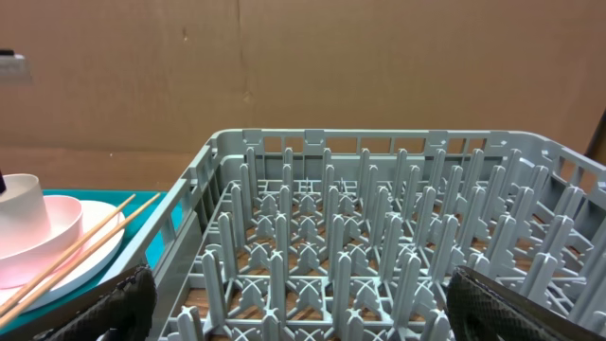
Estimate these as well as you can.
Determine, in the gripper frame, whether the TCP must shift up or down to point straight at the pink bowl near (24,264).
Down.

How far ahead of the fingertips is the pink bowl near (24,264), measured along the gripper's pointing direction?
0.152 m.

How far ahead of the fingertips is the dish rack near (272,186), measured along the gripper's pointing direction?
0.358 m.

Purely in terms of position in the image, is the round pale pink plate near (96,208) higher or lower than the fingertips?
Higher.

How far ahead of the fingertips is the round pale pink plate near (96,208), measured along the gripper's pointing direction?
0.272 m.

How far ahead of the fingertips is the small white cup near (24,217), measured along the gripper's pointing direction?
0.179 m.

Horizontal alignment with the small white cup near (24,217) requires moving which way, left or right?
Left.

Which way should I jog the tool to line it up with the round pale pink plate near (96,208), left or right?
Left.

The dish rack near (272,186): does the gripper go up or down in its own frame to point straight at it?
Down.

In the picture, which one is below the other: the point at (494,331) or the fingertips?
The point at (494,331).

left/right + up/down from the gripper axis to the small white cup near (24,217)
0.273 m to the left, 0.097 m down.

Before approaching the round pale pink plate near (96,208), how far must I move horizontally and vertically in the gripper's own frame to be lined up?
0.272 m to the left, 0.144 m down.

